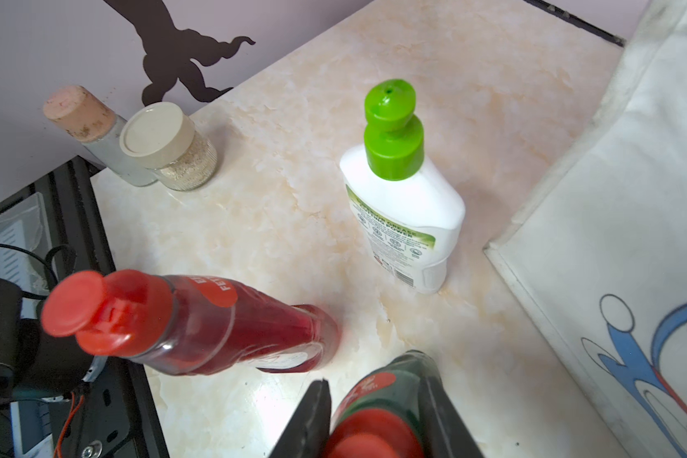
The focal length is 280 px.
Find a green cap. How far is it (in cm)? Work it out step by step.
Position in the image: (395, 129)
Opposite edges: (365, 130), (423, 130)
Size in pixels = 423 − 365 = 58 px
Physical size ≈ 2.8 cm
Depth = focal length × physical size / size in pixels = 280 × 2.8 / 58 = 13.5 cm
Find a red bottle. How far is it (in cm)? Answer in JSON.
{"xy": [186, 325], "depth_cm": 11.7}
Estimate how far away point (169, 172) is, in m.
0.342
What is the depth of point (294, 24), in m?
0.502
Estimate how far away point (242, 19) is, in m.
0.452
